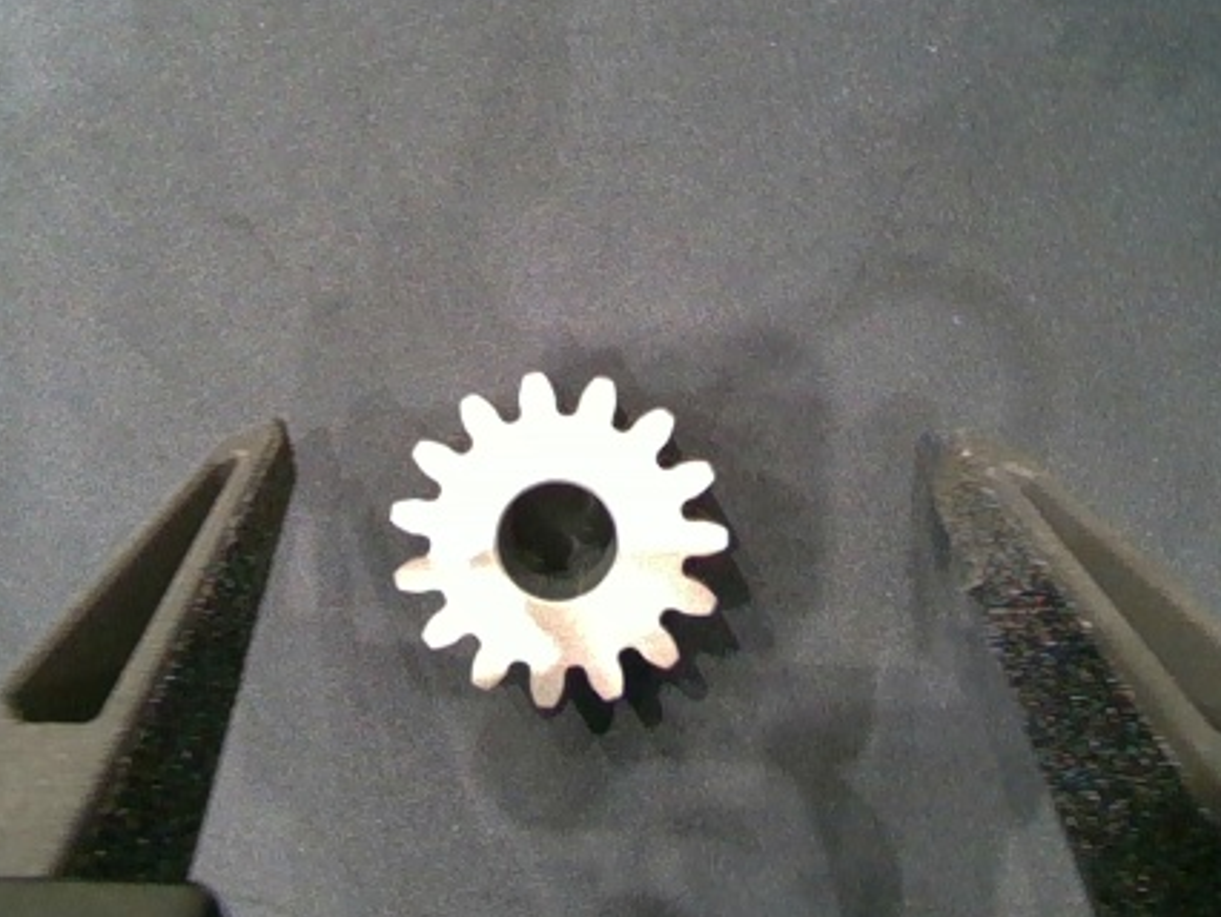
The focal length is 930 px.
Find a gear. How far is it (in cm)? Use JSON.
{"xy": [554, 525], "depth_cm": 13.8}
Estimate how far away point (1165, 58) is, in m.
0.132
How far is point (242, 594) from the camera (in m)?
0.104
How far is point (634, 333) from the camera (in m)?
0.138
